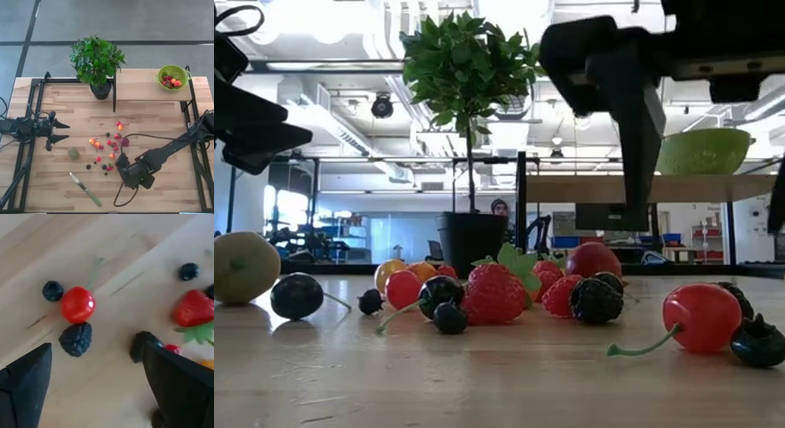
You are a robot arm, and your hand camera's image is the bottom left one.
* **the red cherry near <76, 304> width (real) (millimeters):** 26
